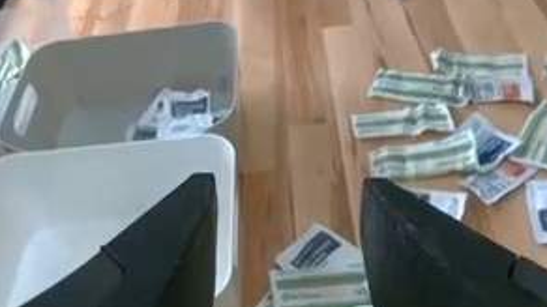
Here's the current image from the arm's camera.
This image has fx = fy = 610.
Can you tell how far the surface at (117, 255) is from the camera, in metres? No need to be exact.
0.07
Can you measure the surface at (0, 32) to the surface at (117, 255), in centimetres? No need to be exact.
69
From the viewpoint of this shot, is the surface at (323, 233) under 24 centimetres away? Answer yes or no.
No.
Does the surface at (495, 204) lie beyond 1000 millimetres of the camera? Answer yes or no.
No.
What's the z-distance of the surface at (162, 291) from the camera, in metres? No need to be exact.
0.07
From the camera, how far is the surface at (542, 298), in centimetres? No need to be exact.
7
